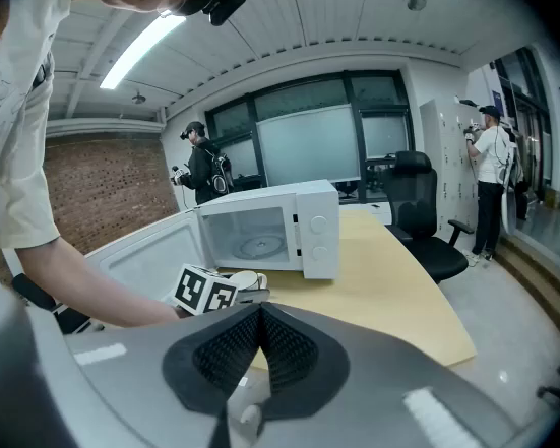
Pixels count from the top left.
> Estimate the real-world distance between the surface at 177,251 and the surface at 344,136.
2.618 metres.
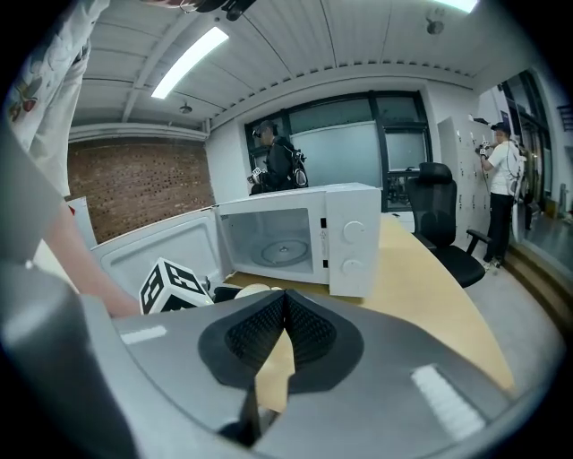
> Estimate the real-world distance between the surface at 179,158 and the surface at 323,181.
3.094 metres.
